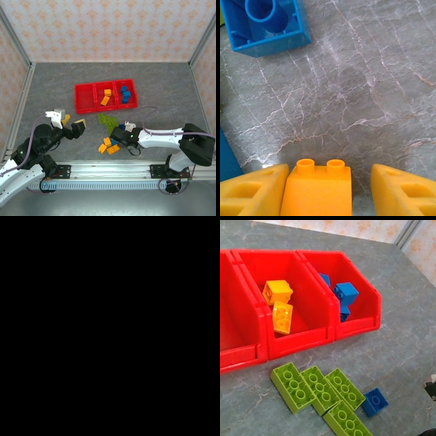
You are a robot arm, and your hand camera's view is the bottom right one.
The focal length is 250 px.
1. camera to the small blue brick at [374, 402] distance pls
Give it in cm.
39.0cm.
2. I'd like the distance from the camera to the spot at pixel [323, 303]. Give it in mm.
408mm.
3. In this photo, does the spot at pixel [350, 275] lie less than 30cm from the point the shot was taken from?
No.
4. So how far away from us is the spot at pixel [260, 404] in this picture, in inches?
13.0in.
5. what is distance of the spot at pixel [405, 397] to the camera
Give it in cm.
44.1cm.
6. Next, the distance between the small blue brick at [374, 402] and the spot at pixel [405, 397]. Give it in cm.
8.4cm.
